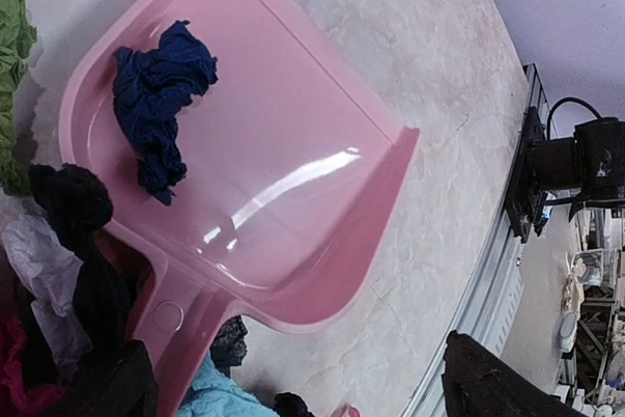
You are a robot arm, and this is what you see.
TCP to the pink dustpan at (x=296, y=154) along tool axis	100 mm
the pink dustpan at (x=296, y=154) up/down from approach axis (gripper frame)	up: 21 mm
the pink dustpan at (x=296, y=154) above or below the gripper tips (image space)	above
